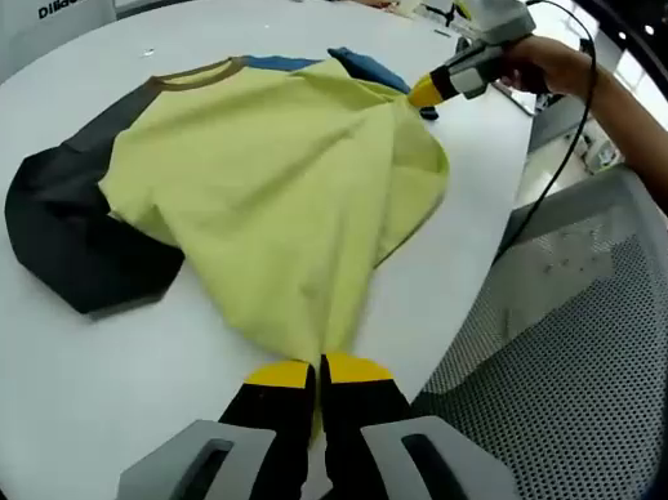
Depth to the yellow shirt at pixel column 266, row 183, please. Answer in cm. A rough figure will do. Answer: Approx. 17 cm
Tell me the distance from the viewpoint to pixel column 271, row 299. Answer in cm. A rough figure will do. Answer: Approx. 14 cm
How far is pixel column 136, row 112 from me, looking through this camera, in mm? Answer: Approx. 209 mm
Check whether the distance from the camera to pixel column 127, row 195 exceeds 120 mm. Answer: Yes
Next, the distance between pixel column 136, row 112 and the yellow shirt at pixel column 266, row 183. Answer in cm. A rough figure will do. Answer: Approx. 20 cm
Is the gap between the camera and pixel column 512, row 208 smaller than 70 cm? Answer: Yes
